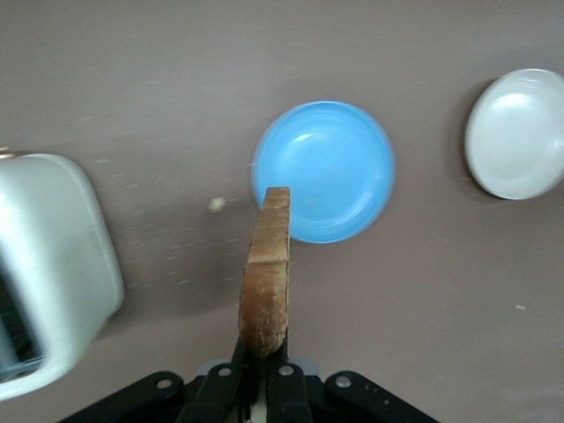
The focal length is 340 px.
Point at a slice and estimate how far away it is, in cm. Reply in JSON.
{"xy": [266, 273], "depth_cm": 15.0}
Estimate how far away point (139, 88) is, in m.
0.435
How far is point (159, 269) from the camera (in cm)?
48.6
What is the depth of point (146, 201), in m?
0.464
